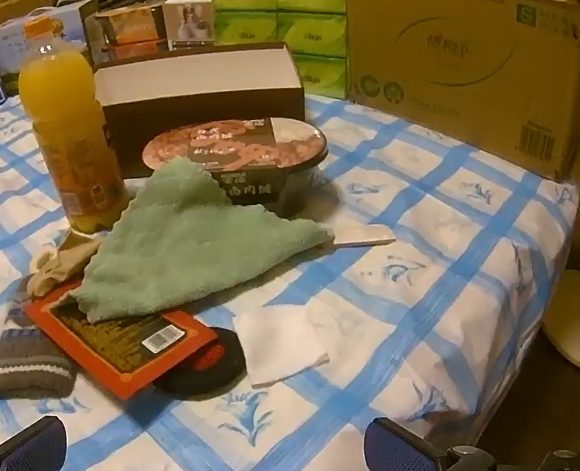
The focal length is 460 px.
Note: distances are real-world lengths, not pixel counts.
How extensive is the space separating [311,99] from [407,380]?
59.7 centimetres

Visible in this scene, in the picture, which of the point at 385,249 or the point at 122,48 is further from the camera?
the point at 122,48

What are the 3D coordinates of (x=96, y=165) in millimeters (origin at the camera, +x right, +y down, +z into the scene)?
(-223, -88, 504)

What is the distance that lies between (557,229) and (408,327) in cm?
31.5

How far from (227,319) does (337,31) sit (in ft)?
1.93

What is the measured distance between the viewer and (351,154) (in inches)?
26.41

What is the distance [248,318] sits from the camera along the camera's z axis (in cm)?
42.3

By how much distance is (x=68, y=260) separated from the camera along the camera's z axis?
0.43 m

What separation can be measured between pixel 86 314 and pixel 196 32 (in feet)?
2.37

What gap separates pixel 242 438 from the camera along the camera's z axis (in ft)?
1.07

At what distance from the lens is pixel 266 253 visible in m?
0.46

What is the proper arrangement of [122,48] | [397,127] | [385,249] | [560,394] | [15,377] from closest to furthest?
1. [15,377]
2. [385,249]
3. [397,127]
4. [560,394]
5. [122,48]

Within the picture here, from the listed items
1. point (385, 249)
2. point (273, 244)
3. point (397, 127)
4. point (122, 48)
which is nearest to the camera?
point (273, 244)

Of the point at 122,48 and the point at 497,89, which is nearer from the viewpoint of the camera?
the point at 497,89

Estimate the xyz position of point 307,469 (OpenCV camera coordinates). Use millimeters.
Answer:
(17, 167, 303)

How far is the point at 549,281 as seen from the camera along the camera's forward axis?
531mm

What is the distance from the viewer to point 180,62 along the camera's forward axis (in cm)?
76.9

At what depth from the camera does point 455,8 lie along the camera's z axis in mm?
593

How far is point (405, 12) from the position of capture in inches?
25.80

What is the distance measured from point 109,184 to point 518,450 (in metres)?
0.90

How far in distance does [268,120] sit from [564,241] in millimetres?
434

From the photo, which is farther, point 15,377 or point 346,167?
point 346,167

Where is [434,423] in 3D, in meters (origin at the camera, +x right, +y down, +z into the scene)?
(0.128, 0.153, 0.356)
